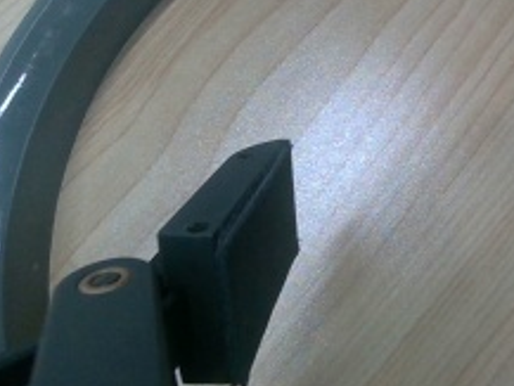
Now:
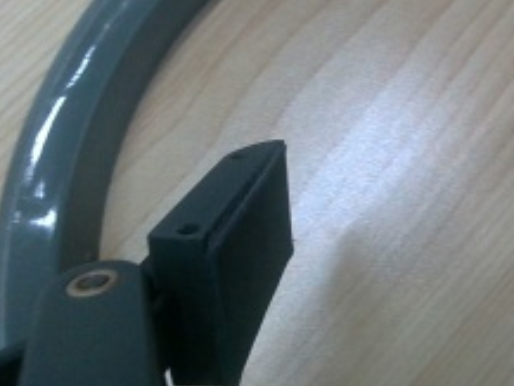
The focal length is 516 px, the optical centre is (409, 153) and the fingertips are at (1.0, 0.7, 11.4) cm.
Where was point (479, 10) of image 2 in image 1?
[433, 10]
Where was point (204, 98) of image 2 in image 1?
[155, 103]
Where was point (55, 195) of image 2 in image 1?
out of view
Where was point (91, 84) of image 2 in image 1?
[34, 91]
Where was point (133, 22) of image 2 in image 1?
[78, 27]
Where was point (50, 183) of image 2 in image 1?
out of view
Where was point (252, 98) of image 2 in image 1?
[204, 102]
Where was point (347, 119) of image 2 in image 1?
[300, 122]
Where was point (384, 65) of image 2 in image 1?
[338, 66]
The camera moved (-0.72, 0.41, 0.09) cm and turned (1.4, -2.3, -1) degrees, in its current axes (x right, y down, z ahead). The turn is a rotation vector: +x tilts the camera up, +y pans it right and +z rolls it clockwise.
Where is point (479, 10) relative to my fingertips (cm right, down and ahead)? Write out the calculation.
In image 1: (433, 10)
Lens distortion: small
With the camera's turn undone = (433, 10) rotated by (-1.4, 2.3, 1) degrees = (456, 24)
Shift in x = 456 - 479 = -23 px
Pixels from centre = 456 - 409 = 47 px
Depth = (focal length * move right - pixels from centre * move ahead) / shift = (516 * (-0.72) - 47 * 0.09) / (-23) = (-371.52 - 4.23) / (-23) = -375.75 / (-23) = 16.3 cm
Right of the camera = (x - centre x) * depth / focal length = (479 - 409) * 16.3 / 516 = 2.2 cm
Down from the camera = (y - centre y) * depth / focal length = (10 - 153) * 16.3 / 516 = -4.5 cm
From the fingertips = (right, down, depth) - fingertips = (2.2, -4.5, 16.3) - (1.0, 0.7, 11.4) = (1.2, -5.2, 4.9) cm
Between the fingers? no
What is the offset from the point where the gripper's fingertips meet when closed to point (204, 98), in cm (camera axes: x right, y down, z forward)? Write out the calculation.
In image 1: (155, 103)
Lens distortion: small
With the camera's turn undone = (155, 103) rotated by (-1.4, 2.3, 1) degrees = (182, 112)
Shift in x = 182 - 204 = -22 px
Pixels from centre = 182 - 409 = -227 px
Depth = (focal length * move right - pixels from centre * move ahead) / shift = (516 * (-0.72) - (-227) * 0.09) / (-22) = (-371.52 - (-20.43)) / (-22) = -351.09 / (-22) = 16.0 cm
Right of the camera = (x - centre x) * depth / focal length = (204 - 409) * 16.0 / 516 = -6.4 cm
Down from the camera = (y - centre y) * depth / focal length = (98 - 153) * 16.0 / 516 = -1.7 cm
From the fingertips = (right, down, depth) - fingertips = (-6.4, -1.7, 16.0) - (1.0, 0.7, 11.4) = (-7.4, -2.4, 4.6) cm
Between the fingers? no
